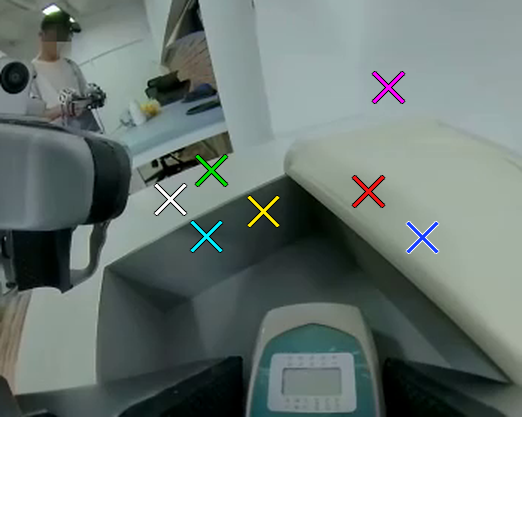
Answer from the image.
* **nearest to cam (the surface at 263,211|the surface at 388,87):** The surface at 263,211
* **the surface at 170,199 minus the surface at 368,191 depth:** 0.228 meters
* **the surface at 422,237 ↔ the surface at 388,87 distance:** 0.399 meters
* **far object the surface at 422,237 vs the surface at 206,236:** The surface at 206,236
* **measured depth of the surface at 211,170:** 0.364 meters
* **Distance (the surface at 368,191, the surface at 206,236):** 0.099 meters
